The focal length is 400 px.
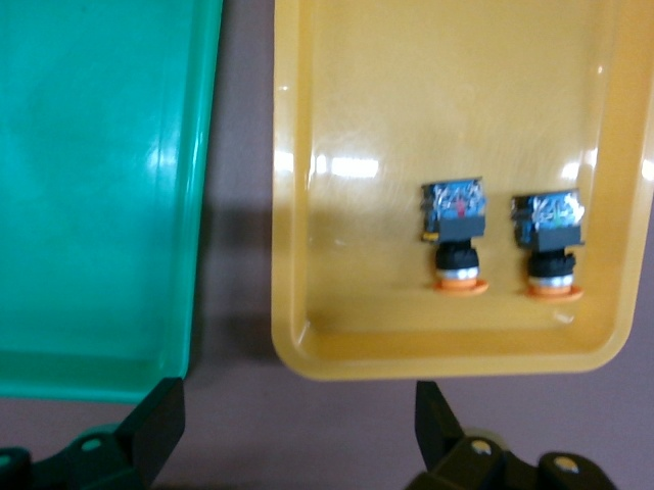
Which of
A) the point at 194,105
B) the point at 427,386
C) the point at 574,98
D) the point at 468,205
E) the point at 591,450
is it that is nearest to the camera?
the point at 427,386

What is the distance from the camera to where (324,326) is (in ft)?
0.950

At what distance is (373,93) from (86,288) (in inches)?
9.28

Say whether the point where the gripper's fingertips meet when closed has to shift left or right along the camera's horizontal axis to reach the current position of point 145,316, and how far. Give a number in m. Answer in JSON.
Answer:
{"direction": "left", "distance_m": 0.116}

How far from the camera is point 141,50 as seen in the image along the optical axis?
0.816 ft

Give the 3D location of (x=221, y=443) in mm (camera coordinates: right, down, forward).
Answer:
(-81, 147, 293)

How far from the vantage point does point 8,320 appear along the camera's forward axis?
261 mm

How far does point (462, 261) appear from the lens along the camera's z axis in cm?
26.6

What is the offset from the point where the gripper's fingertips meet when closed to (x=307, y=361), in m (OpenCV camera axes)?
(-0.004, 0.018, 0.101)

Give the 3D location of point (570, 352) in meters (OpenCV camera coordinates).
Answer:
(0.183, 0.081, 0.298)

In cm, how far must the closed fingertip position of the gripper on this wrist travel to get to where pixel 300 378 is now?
13.6

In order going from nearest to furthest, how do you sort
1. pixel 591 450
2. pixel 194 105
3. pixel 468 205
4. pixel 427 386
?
1. pixel 427 386
2. pixel 194 105
3. pixel 468 205
4. pixel 591 450

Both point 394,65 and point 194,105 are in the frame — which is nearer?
point 194,105

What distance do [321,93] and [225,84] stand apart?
63mm

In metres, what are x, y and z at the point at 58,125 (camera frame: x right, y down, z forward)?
(-0.172, -0.077, 0.249)

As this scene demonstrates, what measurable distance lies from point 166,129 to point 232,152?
4.5 centimetres

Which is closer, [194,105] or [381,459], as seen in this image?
[194,105]

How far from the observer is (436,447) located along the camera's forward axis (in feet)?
0.396

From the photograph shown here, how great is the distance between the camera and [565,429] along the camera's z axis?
0.329m

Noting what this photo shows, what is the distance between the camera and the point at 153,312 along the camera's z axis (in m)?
0.272

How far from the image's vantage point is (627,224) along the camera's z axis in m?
0.282

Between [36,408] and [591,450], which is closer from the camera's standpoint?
[36,408]

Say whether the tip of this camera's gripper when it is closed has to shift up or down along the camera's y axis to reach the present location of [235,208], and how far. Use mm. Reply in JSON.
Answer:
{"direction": "up", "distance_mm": 86}

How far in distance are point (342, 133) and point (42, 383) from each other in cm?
25.5

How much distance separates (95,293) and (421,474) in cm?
25.3

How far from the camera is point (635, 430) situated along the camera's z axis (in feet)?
1.110

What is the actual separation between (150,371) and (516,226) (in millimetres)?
283
